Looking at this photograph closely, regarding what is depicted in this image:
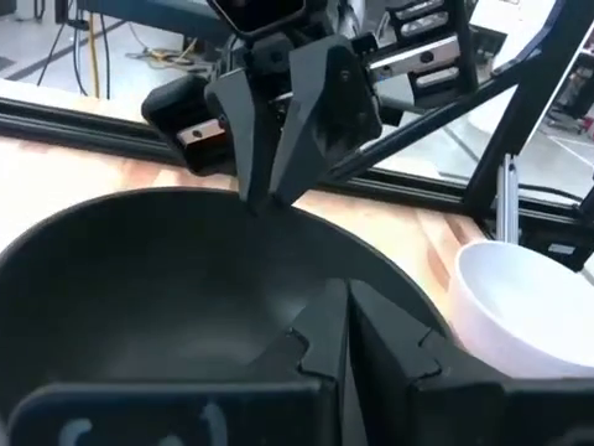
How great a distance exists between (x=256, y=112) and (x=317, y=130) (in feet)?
0.120

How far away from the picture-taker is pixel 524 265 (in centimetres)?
40.5

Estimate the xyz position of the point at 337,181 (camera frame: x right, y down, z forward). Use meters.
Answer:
(0.056, -0.058, 0.557)

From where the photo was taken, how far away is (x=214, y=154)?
0.267m

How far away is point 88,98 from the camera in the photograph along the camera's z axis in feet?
2.071

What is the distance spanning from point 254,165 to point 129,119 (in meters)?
0.493

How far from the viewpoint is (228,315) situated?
19.9 centimetres

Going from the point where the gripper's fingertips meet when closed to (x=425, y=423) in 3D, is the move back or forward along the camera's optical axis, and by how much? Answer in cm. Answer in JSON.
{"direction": "back", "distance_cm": 5.7}

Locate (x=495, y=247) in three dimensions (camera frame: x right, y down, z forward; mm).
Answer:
(205, 25, 406)

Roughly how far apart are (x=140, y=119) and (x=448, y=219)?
0.480 metres

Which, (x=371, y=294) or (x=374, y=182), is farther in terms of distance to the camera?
(x=374, y=182)

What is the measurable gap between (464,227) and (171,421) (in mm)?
589

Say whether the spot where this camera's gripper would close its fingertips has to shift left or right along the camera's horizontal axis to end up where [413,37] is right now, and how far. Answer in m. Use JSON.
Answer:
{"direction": "right", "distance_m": 0.043}

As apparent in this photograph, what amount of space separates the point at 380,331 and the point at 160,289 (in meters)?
0.141

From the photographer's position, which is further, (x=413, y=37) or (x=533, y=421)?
(x=413, y=37)

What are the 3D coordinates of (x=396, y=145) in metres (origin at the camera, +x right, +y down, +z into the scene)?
(0.133, -0.103, 0.533)

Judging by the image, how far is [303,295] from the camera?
0.198 m

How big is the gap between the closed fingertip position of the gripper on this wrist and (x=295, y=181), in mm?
74

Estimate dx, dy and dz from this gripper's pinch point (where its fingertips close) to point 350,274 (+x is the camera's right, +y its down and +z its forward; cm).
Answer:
(1.2, 0.4, 7.8)

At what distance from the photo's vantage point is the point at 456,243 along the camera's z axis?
0.525 meters

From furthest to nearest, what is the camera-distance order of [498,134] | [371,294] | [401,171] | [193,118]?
[401,171], [498,134], [193,118], [371,294]

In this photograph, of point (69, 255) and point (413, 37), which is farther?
point (413, 37)

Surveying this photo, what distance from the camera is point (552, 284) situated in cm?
39.1

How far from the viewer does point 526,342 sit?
28.5 cm

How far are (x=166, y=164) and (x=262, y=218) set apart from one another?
0.368 metres

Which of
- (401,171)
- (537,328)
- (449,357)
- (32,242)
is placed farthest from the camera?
(401,171)

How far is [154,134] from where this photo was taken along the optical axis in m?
0.553
